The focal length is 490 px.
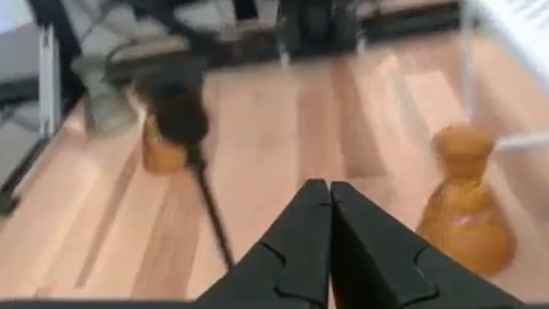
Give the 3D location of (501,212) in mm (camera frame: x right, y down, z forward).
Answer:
(152, 38, 329)

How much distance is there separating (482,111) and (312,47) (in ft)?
0.843

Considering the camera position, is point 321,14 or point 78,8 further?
point 78,8

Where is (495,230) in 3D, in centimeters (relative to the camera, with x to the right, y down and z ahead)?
(14.5, 4.9, 32.5)

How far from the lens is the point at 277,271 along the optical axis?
0.066 meters

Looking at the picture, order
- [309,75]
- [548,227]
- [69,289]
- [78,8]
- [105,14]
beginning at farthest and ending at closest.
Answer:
[105,14] → [78,8] → [309,75] → [69,289] → [548,227]

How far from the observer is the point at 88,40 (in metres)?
0.737

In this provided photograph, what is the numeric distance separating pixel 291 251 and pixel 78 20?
2.378 ft

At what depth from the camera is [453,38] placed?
63.3 centimetres

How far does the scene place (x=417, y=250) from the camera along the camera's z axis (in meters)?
0.073

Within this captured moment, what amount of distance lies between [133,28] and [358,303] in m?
0.895

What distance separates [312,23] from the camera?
0.663m

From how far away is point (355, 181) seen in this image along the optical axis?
441 mm

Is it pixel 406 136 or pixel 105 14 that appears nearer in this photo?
pixel 406 136

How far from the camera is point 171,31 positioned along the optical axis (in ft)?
2.211

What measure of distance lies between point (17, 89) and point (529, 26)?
2.346 feet

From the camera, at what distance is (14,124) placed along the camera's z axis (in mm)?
695

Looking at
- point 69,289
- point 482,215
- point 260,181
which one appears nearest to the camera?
point 482,215

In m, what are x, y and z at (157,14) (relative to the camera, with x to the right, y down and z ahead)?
(-0.160, -0.193, 0.667)

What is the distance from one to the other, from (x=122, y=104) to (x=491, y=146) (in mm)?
455

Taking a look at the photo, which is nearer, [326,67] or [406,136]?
[406,136]

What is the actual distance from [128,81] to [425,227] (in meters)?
0.509

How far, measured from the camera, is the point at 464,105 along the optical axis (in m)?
0.502
